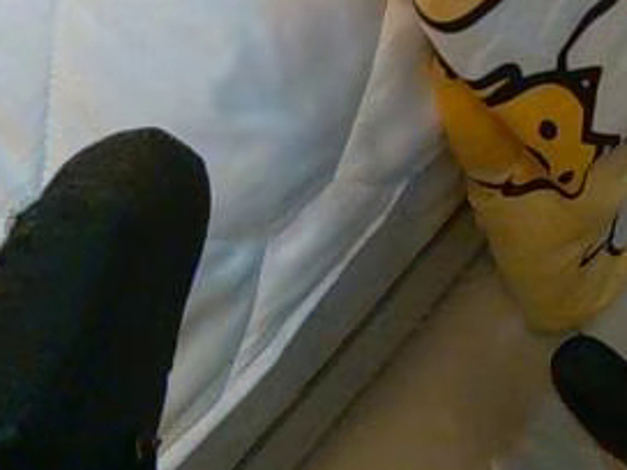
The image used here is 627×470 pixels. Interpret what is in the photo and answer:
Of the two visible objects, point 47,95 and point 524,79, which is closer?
point 47,95

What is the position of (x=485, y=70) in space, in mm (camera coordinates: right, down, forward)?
(63, -60, 339)

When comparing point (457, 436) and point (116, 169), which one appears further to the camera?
point (457, 436)

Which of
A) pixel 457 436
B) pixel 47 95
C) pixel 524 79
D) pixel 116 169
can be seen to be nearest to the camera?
pixel 116 169

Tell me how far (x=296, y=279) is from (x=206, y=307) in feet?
0.16

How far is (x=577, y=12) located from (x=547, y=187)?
0.10 m

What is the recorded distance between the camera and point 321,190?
0.37m

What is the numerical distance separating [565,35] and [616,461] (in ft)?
1.97

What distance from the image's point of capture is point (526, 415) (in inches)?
34.24

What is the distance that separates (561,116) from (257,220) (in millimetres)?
130

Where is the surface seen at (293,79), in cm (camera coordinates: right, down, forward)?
(-0.7, -5.5, 33.2)

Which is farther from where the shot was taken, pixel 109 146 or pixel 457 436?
pixel 457 436

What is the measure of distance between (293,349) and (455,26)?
0.20 metres

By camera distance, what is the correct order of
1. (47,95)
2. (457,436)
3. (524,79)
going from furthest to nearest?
(457,436) → (524,79) → (47,95)

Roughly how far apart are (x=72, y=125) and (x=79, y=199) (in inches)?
9.00

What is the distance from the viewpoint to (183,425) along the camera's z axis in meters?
0.37

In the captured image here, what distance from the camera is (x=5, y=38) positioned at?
303 millimetres

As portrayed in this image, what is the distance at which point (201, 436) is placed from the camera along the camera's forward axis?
37.9 cm

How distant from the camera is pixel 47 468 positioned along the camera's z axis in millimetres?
67

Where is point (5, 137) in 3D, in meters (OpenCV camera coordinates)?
(-0.097, -0.031, 0.301)

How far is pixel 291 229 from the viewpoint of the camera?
14.30 inches

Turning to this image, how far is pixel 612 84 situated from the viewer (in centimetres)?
38.2

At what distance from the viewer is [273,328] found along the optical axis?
0.38 m
